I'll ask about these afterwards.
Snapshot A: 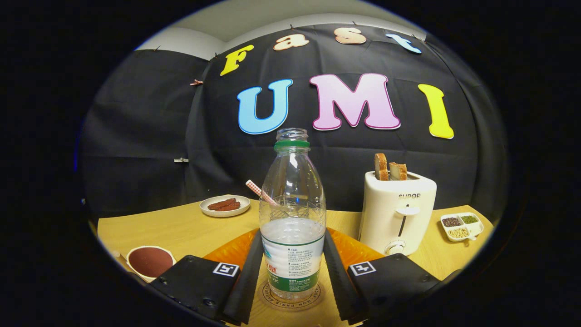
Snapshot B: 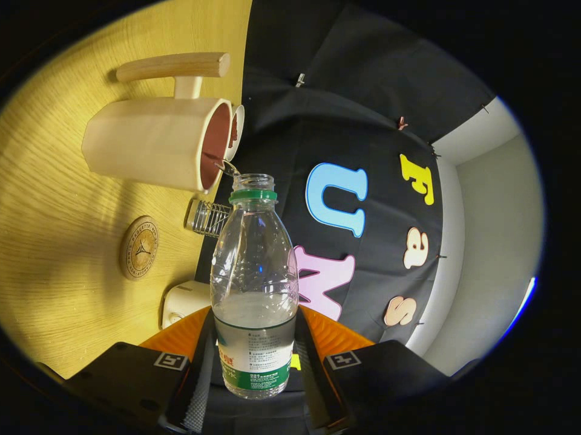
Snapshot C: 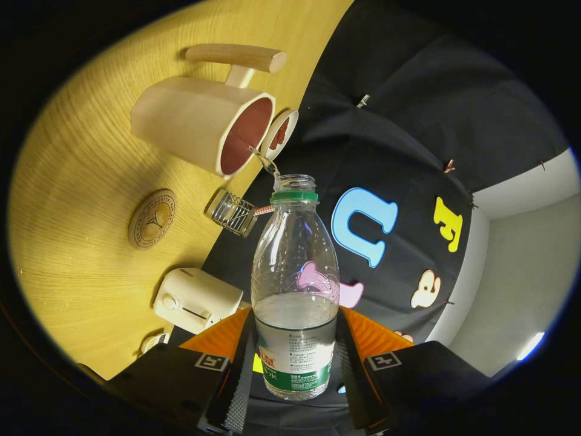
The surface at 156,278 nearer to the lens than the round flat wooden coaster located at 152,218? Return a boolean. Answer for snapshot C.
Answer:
False
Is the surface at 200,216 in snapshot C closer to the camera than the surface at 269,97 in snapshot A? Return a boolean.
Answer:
True
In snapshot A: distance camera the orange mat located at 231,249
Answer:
3.6 inches
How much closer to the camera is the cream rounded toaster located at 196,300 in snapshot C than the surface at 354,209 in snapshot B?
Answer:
21.8 inches
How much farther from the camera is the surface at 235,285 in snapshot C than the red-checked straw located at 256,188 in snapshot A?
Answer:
13.8 inches
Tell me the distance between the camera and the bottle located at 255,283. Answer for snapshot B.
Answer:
4.0 inches
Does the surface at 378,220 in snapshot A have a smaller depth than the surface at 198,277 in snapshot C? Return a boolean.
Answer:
True
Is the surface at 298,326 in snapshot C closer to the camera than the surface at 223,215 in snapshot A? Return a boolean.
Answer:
True
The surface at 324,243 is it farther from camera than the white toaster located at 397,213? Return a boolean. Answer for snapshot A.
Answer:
False
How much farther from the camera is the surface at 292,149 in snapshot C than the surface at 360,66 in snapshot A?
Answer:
15.4 inches
